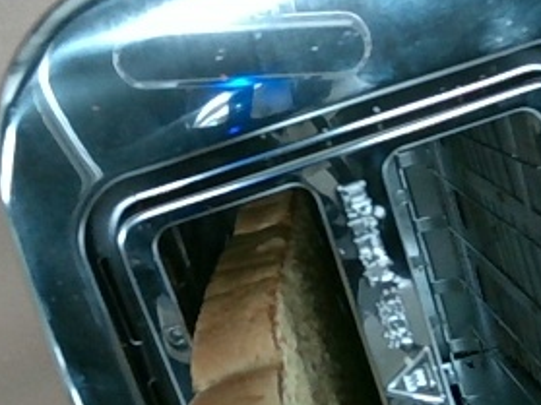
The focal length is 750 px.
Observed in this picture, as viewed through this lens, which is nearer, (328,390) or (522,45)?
(522,45)

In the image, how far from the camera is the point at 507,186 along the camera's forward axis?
0.682 feet

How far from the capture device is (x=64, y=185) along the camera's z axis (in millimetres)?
157

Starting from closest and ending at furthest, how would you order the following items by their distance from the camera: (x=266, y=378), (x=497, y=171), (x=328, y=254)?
(x=266, y=378), (x=328, y=254), (x=497, y=171)

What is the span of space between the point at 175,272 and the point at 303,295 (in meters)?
0.030

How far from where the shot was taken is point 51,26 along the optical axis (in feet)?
0.499

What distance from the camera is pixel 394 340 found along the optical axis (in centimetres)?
17.0

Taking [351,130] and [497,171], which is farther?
[497,171]

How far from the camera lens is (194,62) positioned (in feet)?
0.496

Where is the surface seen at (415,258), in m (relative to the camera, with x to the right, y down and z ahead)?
(0.032, 0.012, 0.167)

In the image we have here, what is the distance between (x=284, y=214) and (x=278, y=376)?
0.050 metres

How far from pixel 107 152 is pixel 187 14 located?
0.106ft

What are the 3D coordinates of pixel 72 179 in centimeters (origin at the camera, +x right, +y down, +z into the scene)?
(-4.1, -0.5, 15.6)

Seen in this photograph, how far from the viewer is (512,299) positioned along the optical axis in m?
0.251

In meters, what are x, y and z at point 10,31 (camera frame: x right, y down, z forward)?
(-0.112, -0.074, 0.323)

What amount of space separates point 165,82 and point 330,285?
0.065 metres

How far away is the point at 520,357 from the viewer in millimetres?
274

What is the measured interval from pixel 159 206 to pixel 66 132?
2.4cm

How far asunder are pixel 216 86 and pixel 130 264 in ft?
0.140

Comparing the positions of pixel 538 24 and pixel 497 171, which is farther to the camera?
pixel 497 171

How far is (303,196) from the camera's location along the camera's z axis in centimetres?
17.3

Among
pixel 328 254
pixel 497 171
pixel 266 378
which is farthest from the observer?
pixel 497 171

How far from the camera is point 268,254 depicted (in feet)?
0.582
